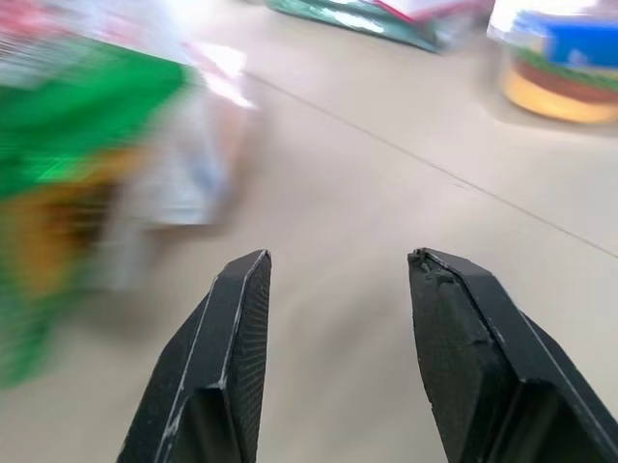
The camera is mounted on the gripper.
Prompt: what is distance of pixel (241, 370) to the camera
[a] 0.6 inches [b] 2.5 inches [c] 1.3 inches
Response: [b] 2.5 inches

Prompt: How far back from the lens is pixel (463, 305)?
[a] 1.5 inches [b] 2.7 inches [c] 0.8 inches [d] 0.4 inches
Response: [b] 2.7 inches

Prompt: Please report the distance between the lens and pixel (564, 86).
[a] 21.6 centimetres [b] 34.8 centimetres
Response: [a] 21.6 centimetres

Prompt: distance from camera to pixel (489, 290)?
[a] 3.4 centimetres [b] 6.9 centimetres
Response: [b] 6.9 centimetres

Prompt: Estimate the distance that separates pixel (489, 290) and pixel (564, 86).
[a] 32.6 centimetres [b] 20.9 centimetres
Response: [b] 20.9 centimetres

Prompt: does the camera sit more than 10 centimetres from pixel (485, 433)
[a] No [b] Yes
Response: [a] No

